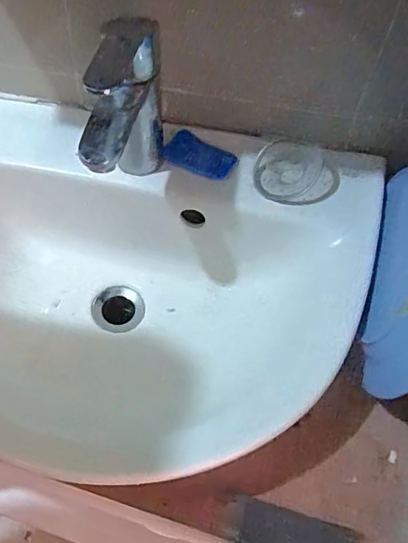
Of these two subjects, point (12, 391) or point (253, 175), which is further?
point (253, 175)

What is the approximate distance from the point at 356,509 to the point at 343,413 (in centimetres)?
8.2

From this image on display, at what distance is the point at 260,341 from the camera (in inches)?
19.28

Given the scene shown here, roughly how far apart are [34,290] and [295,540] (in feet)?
1.216

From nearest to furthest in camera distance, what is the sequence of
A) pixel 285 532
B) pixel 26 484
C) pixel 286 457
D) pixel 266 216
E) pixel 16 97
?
1. pixel 285 532
2. pixel 286 457
3. pixel 266 216
4. pixel 16 97
5. pixel 26 484

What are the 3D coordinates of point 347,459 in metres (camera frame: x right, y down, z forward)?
(0.122, 0.165, 0.450)

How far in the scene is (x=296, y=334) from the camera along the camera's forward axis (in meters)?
0.465

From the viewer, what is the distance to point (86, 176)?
52.7 cm

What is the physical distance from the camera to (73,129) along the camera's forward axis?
1.815ft

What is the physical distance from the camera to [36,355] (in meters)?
0.486

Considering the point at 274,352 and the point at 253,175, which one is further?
the point at 253,175

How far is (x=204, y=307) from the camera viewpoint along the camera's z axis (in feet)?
1.863

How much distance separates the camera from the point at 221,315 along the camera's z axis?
55.5 cm

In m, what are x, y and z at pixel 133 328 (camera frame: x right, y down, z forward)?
(-0.084, 0.068, 0.563)

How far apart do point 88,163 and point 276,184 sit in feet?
0.683

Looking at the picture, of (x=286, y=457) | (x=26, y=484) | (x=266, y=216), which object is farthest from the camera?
(x=26, y=484)

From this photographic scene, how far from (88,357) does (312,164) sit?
12.22 inches

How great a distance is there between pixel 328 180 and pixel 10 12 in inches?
15.09

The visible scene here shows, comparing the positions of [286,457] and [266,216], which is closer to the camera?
[286,457]

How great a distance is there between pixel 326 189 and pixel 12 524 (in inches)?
38.76

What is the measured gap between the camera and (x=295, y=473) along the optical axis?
440 mm

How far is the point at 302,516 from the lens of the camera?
0.410 meters

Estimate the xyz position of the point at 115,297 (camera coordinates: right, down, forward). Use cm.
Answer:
(-11.0, 3.2, 58.2)
